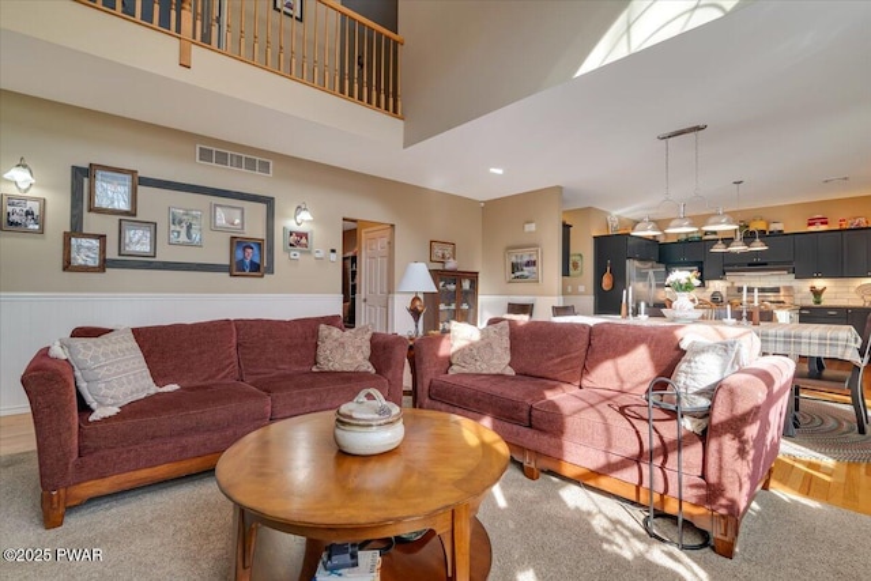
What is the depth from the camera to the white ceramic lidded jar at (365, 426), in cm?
146.6
